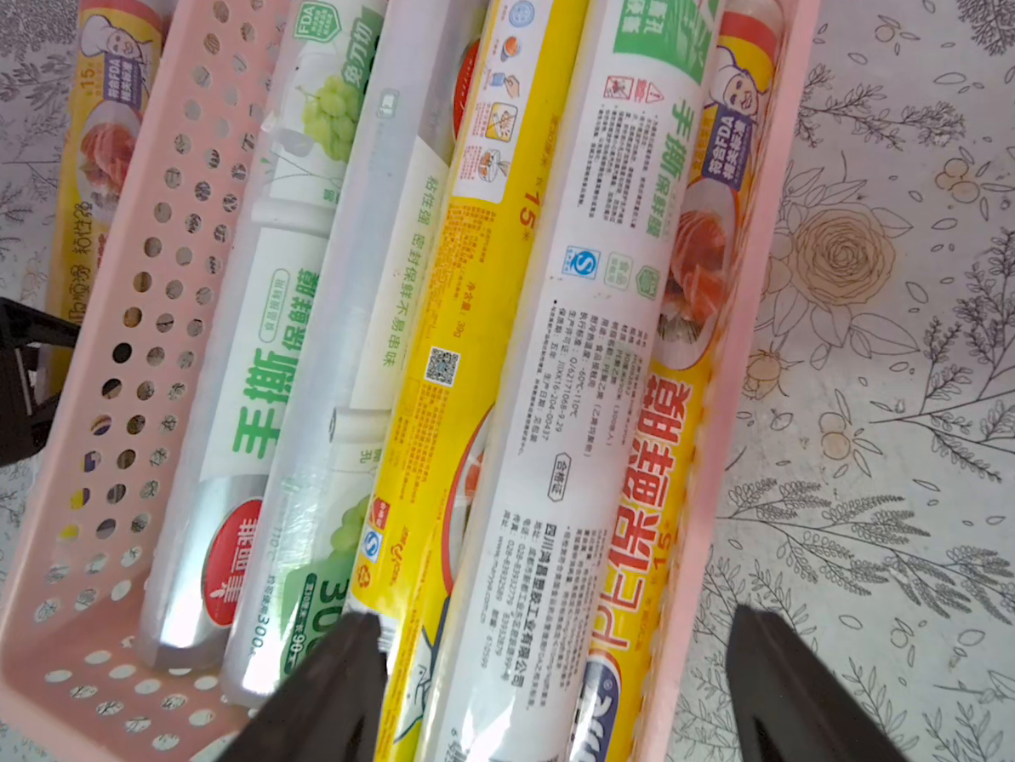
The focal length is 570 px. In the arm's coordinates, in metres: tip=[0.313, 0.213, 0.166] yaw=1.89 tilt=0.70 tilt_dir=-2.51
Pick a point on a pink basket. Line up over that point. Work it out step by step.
Pink basket: at (127, 723)
Going straight down, the gripper lands at: (636, 544)
Offset right in the image ≈ -0.193 m
Offset up in the image ≈ -0.066 m
Image right, in the arm's axes = (cos(yaw), sin(yaw)) = (cos(1.89), sin(1.89)) = (-0.314, 0.949)
Image up, in the arm's axes = (-sin(yaw), cos(yaw)) = (-0.949, -0.314)
Move = offset right * image right + offset up * image up = -0.193 * (-0.314, 0.949) + (-0.066) * (-0.949, -0.314) = (0.123, -0.162) m
Goal = tip + move = (0.313, 0.213) + (0.123, -0.162) = (0.436, 0.051) m
Distance to move = sqrt(0.123^2 + (-0.162)^2) = 0.203 m
Lined up already (within 0.02 m)? 0.203 >= 0.02, so no
